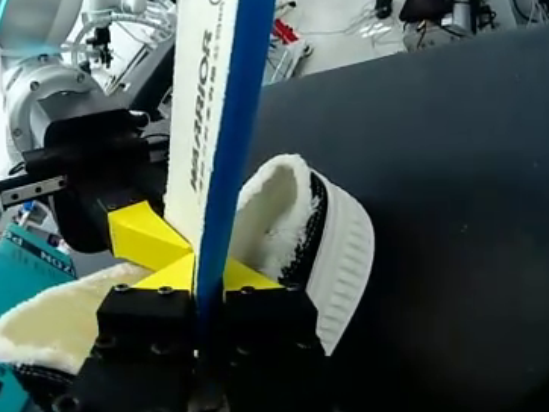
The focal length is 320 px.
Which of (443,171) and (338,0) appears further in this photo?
(338,0)

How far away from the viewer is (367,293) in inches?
5.84

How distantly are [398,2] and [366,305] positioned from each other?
1988 millimetres

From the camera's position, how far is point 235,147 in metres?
0.068

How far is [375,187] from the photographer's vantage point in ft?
0.572

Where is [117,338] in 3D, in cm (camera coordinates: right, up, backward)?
(-3.6, -3.5, -6.9)

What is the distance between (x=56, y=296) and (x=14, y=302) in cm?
34.1

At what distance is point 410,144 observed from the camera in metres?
0.168

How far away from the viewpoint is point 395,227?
155 mm

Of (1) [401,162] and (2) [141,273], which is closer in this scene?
(2) [141,273]

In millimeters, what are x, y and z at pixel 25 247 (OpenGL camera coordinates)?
(-391, -89, -402)

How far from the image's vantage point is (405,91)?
18.7cm

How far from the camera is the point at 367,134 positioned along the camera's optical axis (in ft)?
0.644

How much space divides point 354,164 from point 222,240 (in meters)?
0.133

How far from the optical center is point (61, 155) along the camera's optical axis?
0.500 feet

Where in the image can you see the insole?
[210,59]

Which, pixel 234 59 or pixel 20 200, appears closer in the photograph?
pixel 234 59

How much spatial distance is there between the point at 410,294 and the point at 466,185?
5.6 cm
